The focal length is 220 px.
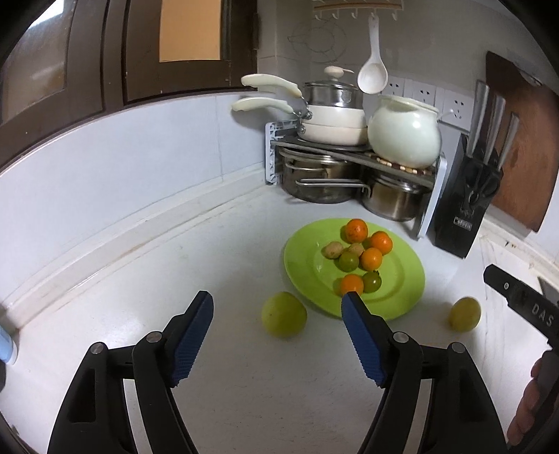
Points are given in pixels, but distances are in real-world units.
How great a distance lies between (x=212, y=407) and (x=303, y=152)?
0.453 metres

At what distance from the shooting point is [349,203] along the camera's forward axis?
0.497m

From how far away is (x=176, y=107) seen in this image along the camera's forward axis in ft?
1.049

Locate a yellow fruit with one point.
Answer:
[465,313]

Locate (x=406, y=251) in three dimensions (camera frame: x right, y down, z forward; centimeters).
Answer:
(21.2, 3.9, 31.7)

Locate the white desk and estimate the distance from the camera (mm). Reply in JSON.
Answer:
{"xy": [146, 281], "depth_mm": 280}

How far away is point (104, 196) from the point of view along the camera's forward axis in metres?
0.276

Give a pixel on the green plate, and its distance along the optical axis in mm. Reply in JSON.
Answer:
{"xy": [403, 281], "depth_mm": 272}

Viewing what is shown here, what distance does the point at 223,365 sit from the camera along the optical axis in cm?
18.7

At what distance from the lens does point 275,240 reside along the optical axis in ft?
1.225

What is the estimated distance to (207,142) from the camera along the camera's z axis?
1.329 ft

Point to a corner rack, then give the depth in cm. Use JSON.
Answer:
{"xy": [392, 167], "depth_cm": 34.5}

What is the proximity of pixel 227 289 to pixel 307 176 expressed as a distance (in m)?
0.285

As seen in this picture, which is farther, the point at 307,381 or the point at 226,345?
the point at 226,345

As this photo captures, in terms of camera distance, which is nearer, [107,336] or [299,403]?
[299,403]

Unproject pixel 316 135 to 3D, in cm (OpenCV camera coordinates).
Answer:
(7.8, -19.5, 42.8)

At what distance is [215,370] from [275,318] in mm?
87

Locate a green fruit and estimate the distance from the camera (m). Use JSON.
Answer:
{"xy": [284, 314], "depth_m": 0.203}

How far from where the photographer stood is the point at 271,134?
491 millimetres

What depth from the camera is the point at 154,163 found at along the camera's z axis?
335 millimetres

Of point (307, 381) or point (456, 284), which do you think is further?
point (456, 284)

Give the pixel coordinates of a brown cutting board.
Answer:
(523,147)

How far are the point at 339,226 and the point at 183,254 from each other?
276 millimetres
